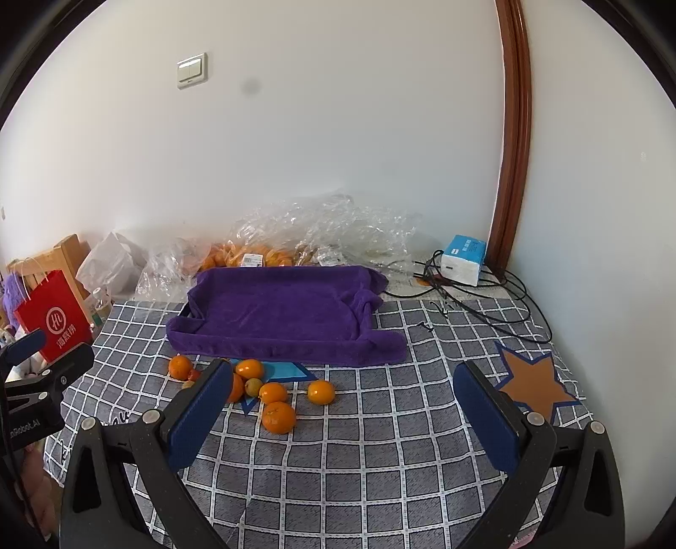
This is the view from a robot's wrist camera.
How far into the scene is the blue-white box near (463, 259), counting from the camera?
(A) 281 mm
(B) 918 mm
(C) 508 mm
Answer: C
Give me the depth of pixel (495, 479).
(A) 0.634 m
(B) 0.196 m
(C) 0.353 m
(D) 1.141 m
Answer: B
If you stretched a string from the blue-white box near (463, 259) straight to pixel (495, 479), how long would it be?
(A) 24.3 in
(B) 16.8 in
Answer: B
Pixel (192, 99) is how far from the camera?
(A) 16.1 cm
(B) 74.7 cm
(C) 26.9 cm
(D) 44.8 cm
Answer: D
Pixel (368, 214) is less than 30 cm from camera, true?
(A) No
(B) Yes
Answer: A
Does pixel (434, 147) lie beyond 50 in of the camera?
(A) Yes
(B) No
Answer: B
